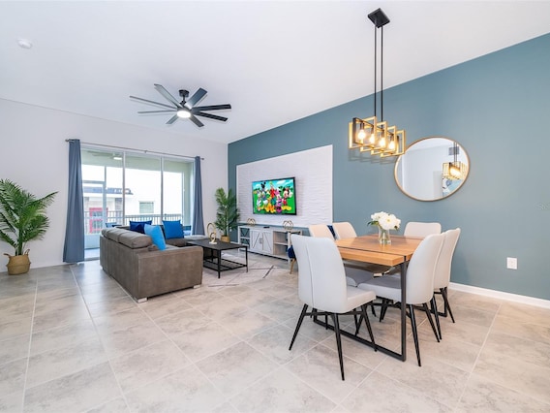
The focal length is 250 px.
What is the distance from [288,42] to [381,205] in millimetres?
2721

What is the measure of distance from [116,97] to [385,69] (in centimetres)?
418

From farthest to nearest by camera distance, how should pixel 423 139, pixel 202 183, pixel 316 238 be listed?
pixel 202 183
pixel 423 139
pixel 316 238

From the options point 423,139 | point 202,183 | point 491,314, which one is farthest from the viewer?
point 202,183

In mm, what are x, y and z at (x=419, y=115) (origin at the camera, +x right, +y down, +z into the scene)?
(2060, -1299, 3761)

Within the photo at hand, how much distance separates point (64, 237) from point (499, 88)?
23.5 feet

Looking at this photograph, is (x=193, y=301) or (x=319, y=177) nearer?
(x=193, y=301)

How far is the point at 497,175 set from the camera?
3.21 meters

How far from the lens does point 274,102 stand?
4.49m

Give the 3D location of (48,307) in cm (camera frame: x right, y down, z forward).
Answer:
(-252, 113, 270)

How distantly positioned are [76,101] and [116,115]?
2.47 feet

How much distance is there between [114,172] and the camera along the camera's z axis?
551cm

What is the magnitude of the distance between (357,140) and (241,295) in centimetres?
227

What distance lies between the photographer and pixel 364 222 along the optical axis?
4366 mm

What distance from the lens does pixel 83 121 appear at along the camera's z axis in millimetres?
4890

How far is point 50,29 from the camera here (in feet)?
8.23

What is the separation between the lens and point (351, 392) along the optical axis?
159 centimetres

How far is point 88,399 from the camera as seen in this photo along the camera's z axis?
1.44m

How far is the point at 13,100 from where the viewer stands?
417 cm

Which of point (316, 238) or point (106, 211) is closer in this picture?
point (316, 238)

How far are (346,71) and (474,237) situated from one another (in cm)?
272

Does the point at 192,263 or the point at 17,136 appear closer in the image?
the point at 192,263

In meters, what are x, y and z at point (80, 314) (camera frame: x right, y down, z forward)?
(-2.04, 1.13, 2.55)
